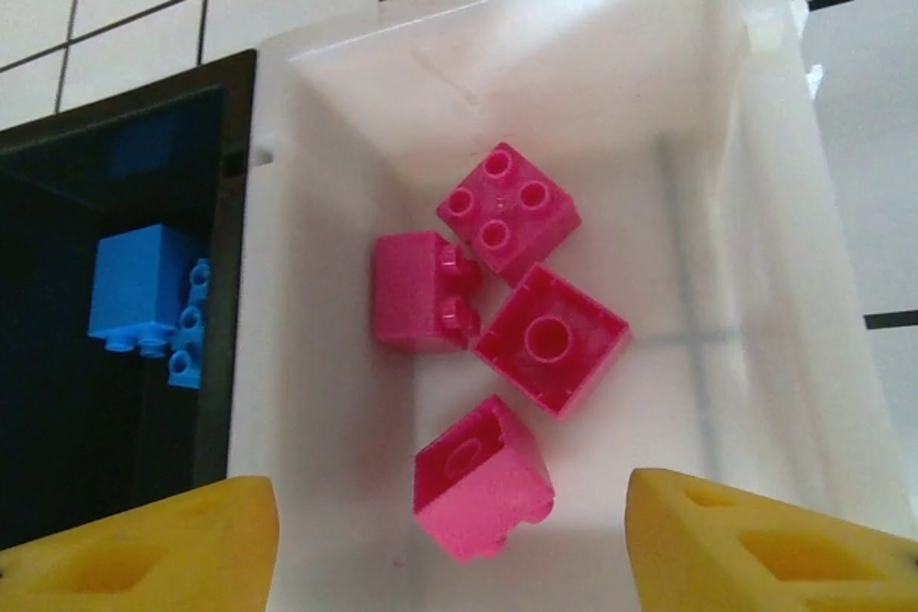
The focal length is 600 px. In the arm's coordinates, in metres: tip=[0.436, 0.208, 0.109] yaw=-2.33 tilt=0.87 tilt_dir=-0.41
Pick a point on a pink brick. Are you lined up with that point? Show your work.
Pink brick: pixel (553, 342)
Spot straight below the gripper: (540, 499)
Offset right in the image ≈ 0.005 m
Offset up in the image ≈ 0.040 m
Image right, in the arm's axes = (cos(yaw), sin(yaw)) = (cos(-2.33), sin(-2.33)) = (-0.688, -0.725)
Image up, in the arm's axes = (-sin(yaw), cos(yaw)) = (0.725, -0.688)
Move = offset right × image right + offset up × image up = 0.005 × (-0.688, -0.725) + 0.040 × (0.725, -0.688) = (0.026, -0.031) m
Goal = tip + move = (0.436, 0.208) + (0.026, -0.031) = (0.462, 0.177) m
Distance to move = √(0.026² + (-0.031)²) = 0.040 m
Lined up (within 0.02 m)? 0.040 ≥ 0.02, so no
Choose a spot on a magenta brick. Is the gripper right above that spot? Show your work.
Magenta brick: pixel (506, 210)
Spot straight below the gripper: (540, 499)
Offset right in the image ≈ -0.006 m
Offset up in the image ≈ 0.082 m
Image right, in the arm's axes = (cos(yaw), sin(yaw)) = (cos(-2.33), sin(-2.33)) = (-0.688, -0.725)
Image up, in the arm's axes = (-sin(yaw), cos(yaw)) = (0.725, -0.688)
Move = offset right × image right + offset up × image up = -0.006 × (-0.688, -0.725) + 0.082 × (0.725, -0.688) = (0.064, -0.052) m
Goal = tip + move = (0.436, 0.208) + (0.064, -0.052) = (0.500, 0.156) m
Distance to move = √(0.064² + (-0.052)²) = 0.082 m
Lined up (within 0.02 m)? 0.082 ≥ 0.02, so no
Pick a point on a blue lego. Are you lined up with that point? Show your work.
Blue lego: pixel (144, 263)
Spot straight below the gripper: (540, 499)
Offset right in the image ≈ -0.139 m
Offset up in the image ≈ 0.081 m
Image right, in the arm's axes = (cos(yaw), sin(yaw)) = (cos(-2.33), sin(-2.33)) = (-0.688, -0.725)
Image up, in the arm's axes = (-sin(yaw), cos(yaw)) = (0.725, -0.688)
Move = offset right × image right + offset up × image up = -0.139 × (-0.688, -0.725) + 0.081 × (0.725, -0.688) = (0.154, 0.045) m
Goal = tip + move = (0.436, 0.208) + (0.154, 0.045) = (0.590, 0.253) m
Distance to move = √(0.154² + 0.045²) = 0.160 m
Lined up (within 0.02 m)? 0.160 ≥ 0.02, so no
